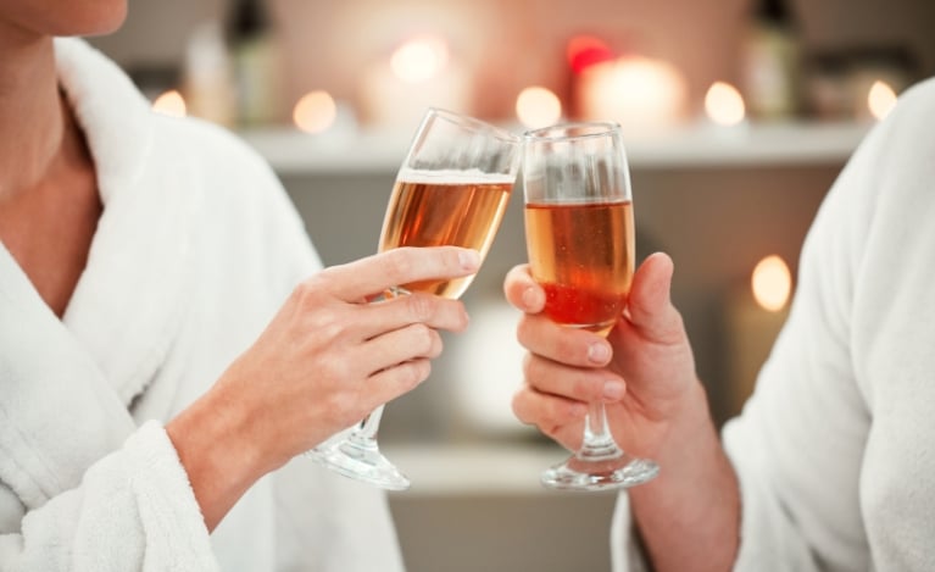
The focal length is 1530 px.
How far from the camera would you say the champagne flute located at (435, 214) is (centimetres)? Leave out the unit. 76.7
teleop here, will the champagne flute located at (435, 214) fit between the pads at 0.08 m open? Yep.
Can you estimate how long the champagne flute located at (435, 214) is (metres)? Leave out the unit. 0.190
